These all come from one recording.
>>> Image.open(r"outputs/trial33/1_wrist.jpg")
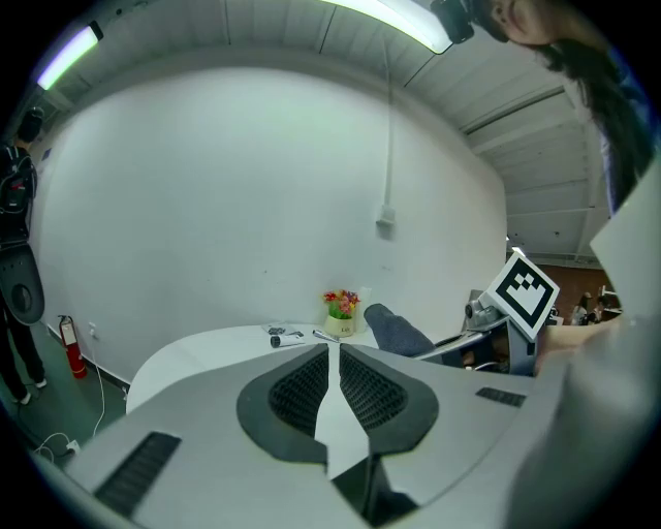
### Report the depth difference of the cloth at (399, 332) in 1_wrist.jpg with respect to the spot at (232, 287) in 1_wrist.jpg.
Approx. -16.5 inches.

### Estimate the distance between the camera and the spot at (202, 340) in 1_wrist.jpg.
Approx. 15.2 inches.

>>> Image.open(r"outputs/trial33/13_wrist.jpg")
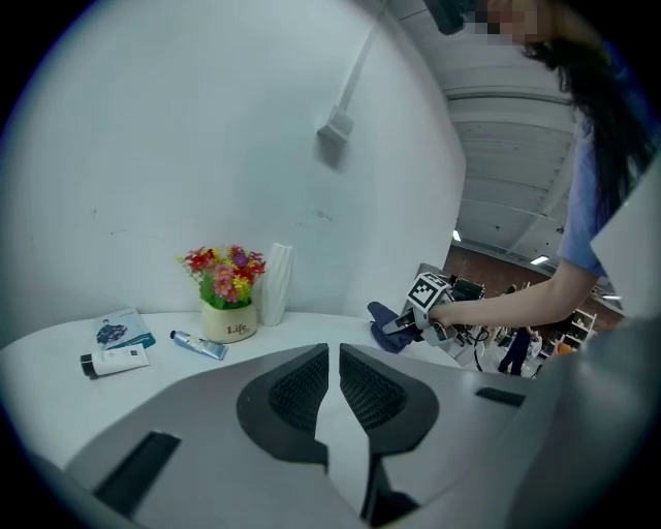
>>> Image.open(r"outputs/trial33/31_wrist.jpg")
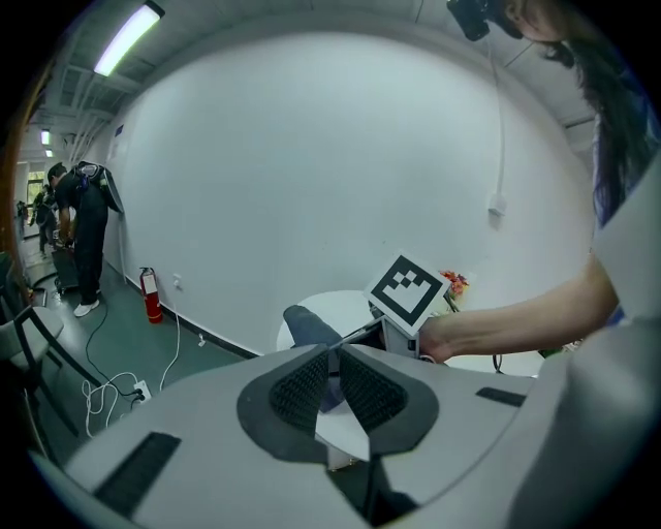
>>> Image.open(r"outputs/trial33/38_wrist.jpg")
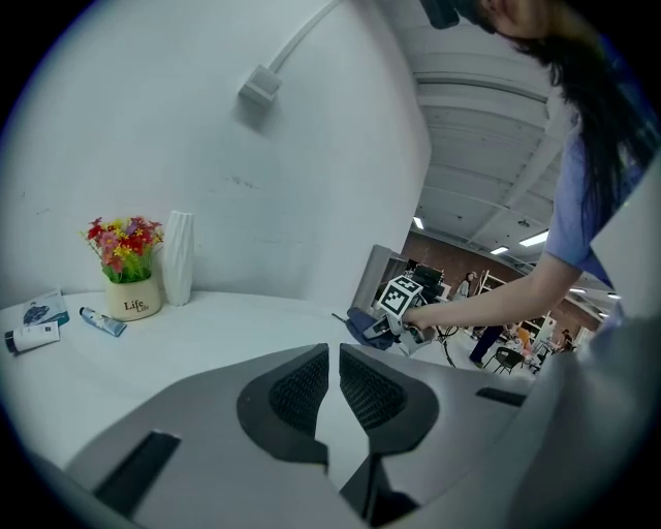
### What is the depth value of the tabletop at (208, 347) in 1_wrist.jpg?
Approx. 14.3 inches.

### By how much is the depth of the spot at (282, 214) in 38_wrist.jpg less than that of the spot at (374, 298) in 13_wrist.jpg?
12.2 inches.

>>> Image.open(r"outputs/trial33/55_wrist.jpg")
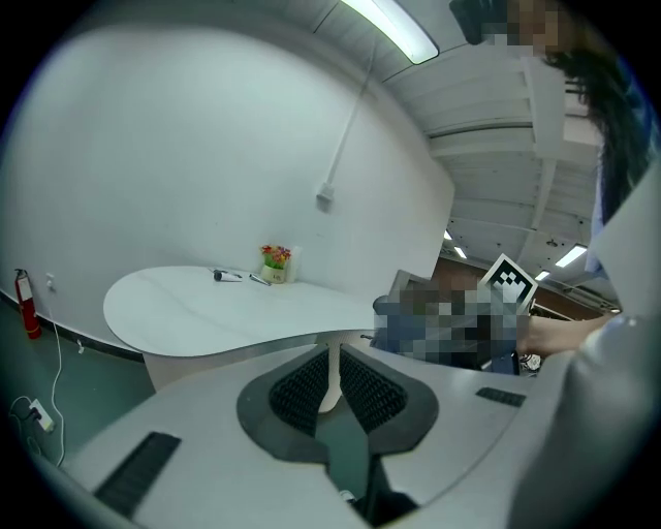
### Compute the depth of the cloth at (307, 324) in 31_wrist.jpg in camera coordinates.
Approx. 8.6 inches.

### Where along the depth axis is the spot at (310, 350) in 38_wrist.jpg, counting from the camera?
Approx. 3.8 inches.

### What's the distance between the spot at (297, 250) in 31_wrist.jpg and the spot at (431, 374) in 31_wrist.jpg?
Approx. 27.1 inches.

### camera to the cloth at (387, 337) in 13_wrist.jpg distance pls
Approx. 15.6 inches.

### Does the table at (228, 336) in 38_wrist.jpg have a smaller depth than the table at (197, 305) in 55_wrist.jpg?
Yep.

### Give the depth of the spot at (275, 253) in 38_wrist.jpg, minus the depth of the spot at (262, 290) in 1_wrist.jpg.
-4.1 inches.

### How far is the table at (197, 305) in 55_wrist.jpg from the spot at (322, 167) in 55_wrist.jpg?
Approx. 37.0 inches.

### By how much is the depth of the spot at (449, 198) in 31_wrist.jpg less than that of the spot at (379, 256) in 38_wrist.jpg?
21.4 inches.

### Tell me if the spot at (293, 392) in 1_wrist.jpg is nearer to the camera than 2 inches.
Nope.

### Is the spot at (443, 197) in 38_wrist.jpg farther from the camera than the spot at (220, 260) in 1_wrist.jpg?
Yep.

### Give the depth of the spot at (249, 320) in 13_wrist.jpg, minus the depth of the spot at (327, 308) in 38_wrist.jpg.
-9.6 inches.

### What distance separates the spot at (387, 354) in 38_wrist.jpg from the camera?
Approx. 3.5 inches.

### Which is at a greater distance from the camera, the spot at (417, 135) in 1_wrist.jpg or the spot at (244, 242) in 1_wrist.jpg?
The spot at (417, 135) in 1_wrist.jpg.

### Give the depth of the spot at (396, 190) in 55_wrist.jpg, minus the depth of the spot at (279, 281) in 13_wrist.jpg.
35.0 inches.

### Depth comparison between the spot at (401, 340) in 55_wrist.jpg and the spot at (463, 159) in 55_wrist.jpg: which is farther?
The spot at (463, 159) in 55_wrist.jpg.

